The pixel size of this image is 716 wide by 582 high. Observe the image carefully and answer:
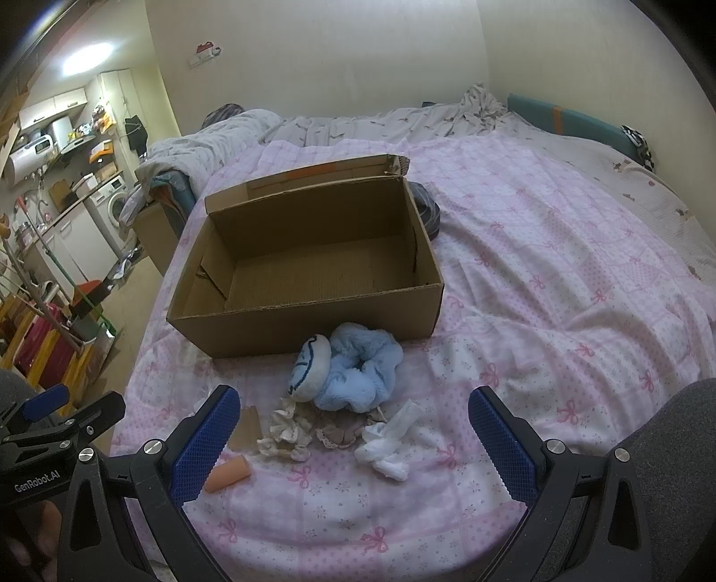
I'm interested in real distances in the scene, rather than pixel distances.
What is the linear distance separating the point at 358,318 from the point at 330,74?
1689mm

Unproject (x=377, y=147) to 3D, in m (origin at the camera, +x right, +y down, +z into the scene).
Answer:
(0.073, -0.535, 0.790)

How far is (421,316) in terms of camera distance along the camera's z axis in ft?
0.85

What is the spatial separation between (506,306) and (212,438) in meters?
0.33

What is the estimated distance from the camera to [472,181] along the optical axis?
1.729 feet

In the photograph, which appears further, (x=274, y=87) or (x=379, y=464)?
(x=274, y=87)

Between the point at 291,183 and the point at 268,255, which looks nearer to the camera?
the point at 268,255

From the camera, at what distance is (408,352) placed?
27.9 centimetres

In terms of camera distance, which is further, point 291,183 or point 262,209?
point 291,183

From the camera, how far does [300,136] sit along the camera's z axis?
921mm

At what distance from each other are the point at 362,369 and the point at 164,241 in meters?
0.98

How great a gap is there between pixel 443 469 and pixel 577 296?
0.26 metres

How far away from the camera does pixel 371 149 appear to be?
2.514 ft

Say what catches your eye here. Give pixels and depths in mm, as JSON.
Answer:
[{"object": "white knotted cloth", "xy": [387, 448], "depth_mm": 196}, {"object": "open cardboard box", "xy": [313, 327], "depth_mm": 260}, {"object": "tan tube", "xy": [226, 475], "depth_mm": 197}, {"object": "fluffy blue plush", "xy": [354, 372], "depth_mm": 226}]

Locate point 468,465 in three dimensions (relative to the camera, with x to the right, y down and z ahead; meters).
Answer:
(0.095, 0.130, 0.191)

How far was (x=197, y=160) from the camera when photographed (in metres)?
0.56

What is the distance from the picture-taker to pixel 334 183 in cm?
32.0

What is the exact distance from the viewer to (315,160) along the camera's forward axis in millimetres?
808
